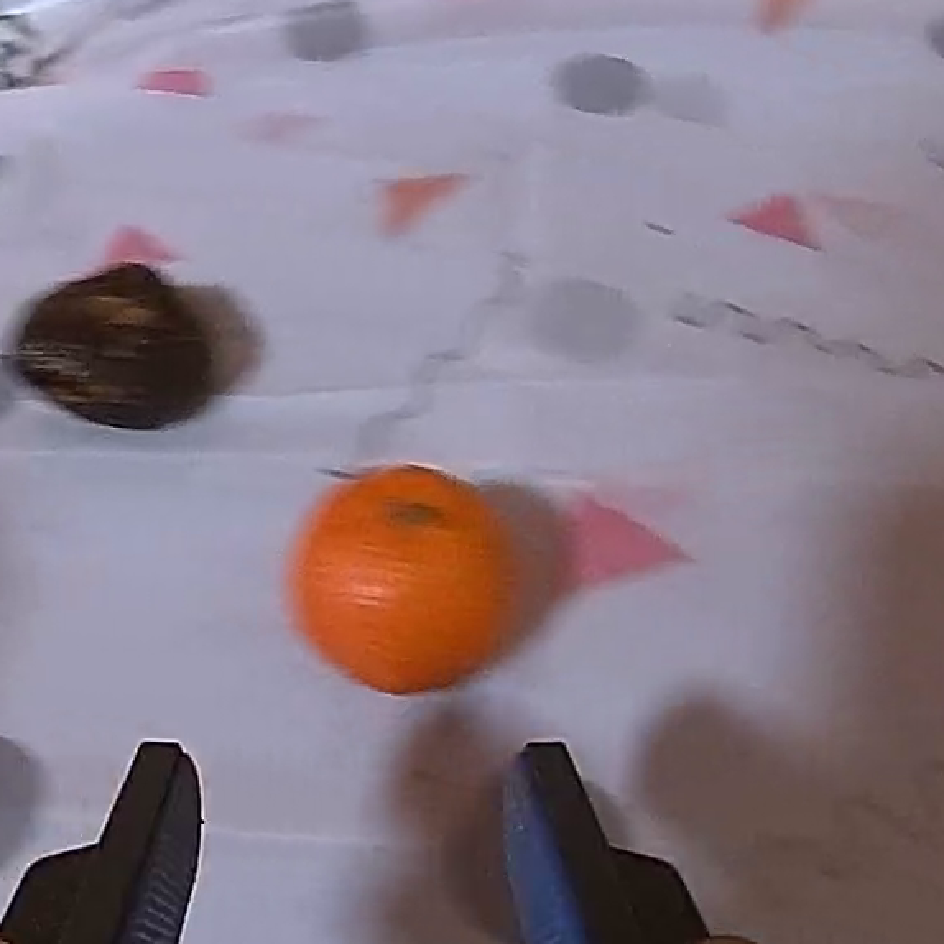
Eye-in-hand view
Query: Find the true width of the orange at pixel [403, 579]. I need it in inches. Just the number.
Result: 1.5
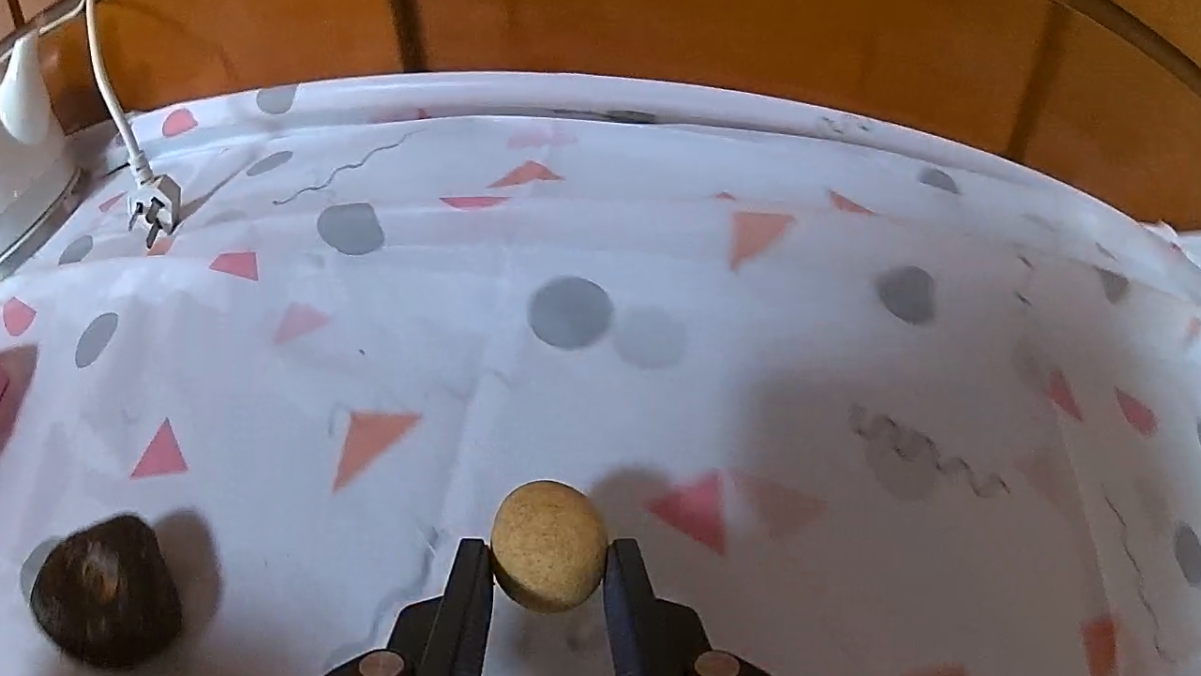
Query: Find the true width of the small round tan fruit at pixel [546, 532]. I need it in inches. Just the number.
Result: 0.9
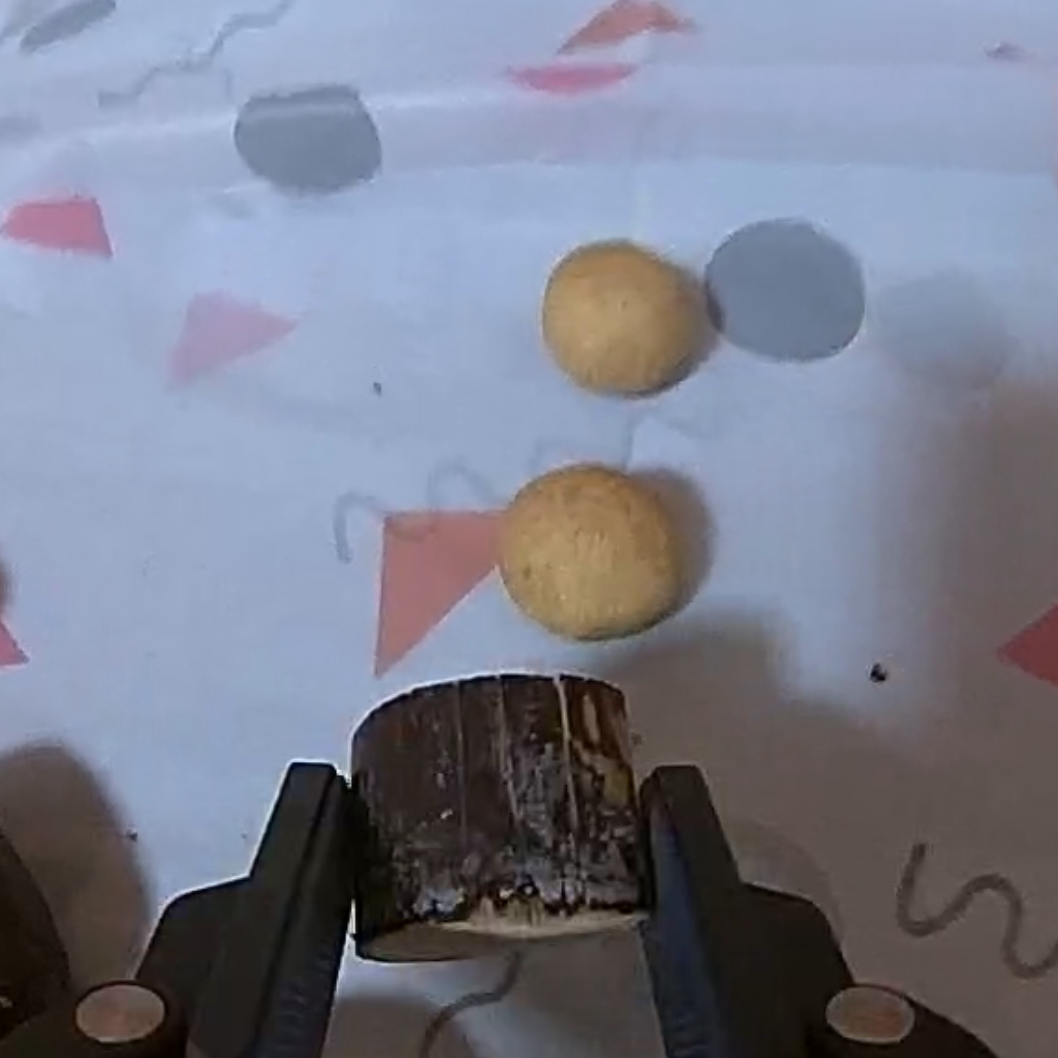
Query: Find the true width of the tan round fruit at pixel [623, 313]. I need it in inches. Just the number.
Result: 1.1
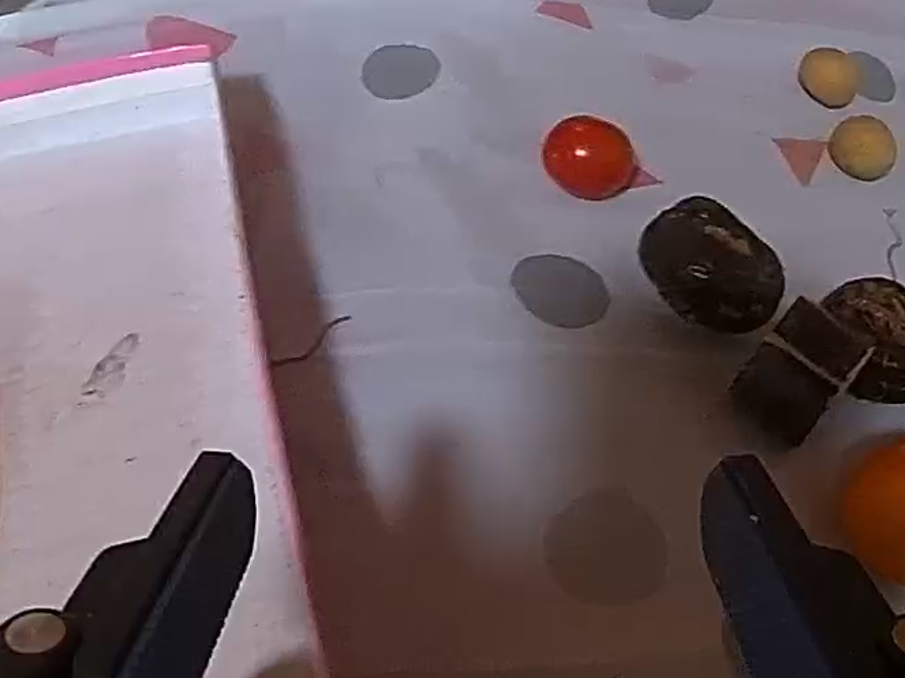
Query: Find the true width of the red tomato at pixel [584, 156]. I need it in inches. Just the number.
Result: 1.3
